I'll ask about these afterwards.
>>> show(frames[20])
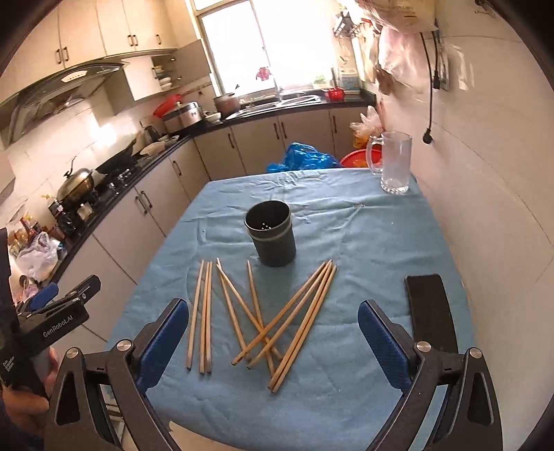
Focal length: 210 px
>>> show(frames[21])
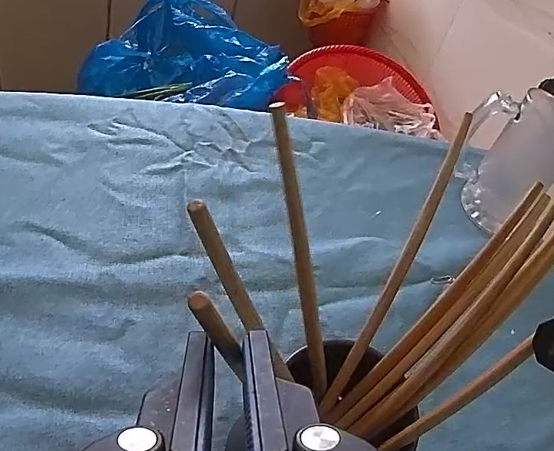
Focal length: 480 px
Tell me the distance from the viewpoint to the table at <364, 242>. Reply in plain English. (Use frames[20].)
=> Its depth is about 39.7 centimeters.
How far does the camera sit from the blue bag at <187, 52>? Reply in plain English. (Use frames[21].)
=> Close to 75.1 centimeters.
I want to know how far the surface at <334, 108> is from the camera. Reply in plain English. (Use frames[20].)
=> The camera is 119.9 centimeters from the surface at <334, 108>.
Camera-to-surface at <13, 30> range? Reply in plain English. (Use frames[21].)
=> 118.0 centimeters from the camera.
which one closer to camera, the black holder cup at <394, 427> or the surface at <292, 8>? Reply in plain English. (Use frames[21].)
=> Going with the black holder cup at <394, 427>.
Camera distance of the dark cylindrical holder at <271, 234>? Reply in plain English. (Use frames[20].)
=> Roughly 34.4 centimeters from the viewpoint.
